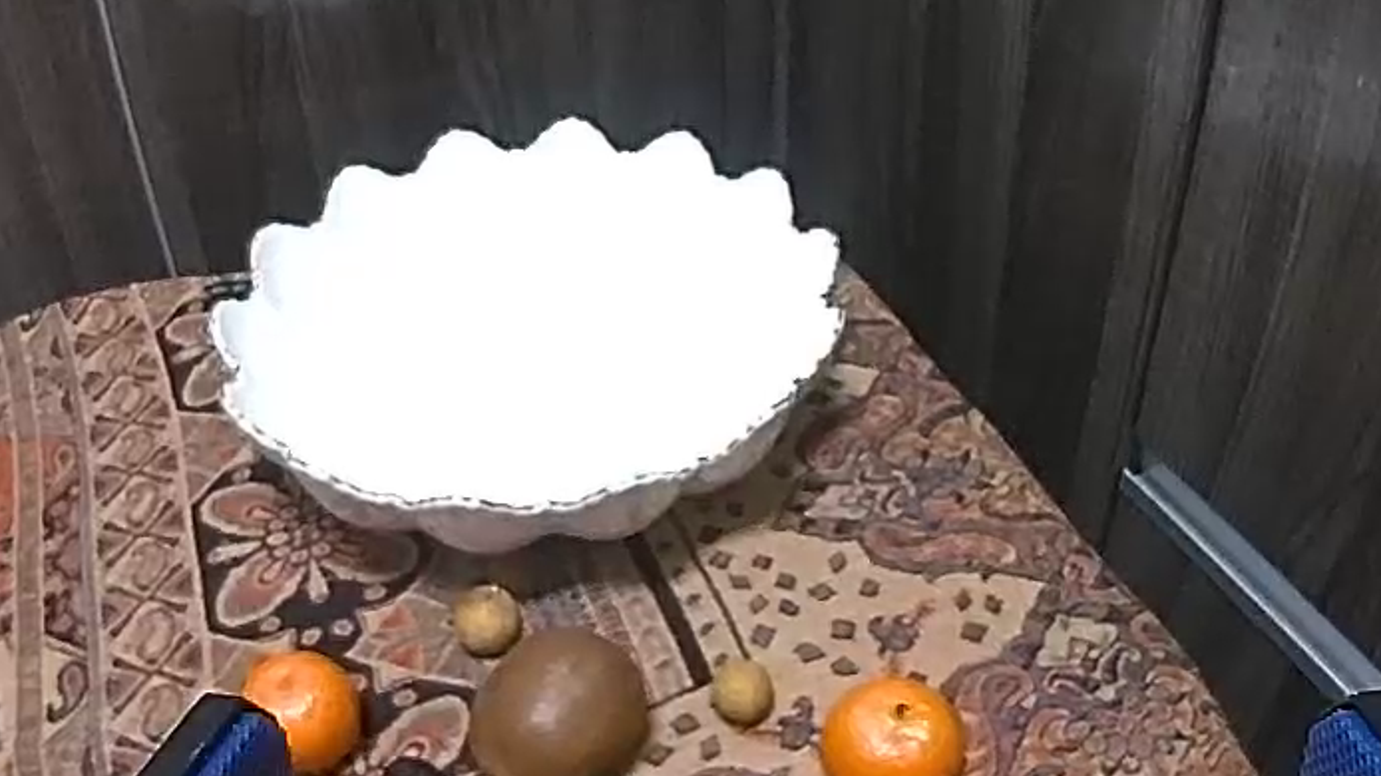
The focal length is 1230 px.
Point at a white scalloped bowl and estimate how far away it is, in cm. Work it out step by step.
Location: (562, 333)
Edges: (228, 376), (830, 294)
Size in pixels = √((830 - 228)² + (376 - 294)²) = 608 px
Real size ≈ 27.3 cm
Distance = focal length · real size / size in pixels = 1230 · 27.3 / 608 = 55.2 cm
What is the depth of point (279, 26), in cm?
67.2
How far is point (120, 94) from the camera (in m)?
0.642
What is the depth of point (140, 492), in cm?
51.4
